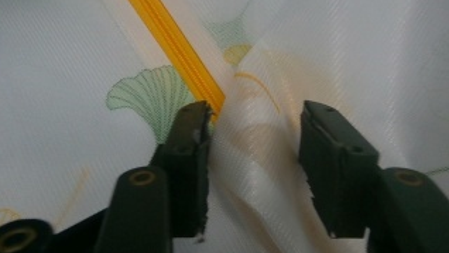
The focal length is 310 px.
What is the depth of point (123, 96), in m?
0.117
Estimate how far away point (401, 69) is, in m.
0.120
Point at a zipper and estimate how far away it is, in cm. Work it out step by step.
Location: (157, 21)
Edges: (151, 32), (173, 17)
Span in pixels = √((173 − 151)² + (32 − 17)²) = 27 px
True span ≈ 1.1 cm
Depth = focal length × true span / span in pixels = 310 × 1.1 / 27 = 12.6 cm
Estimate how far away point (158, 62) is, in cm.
12.2
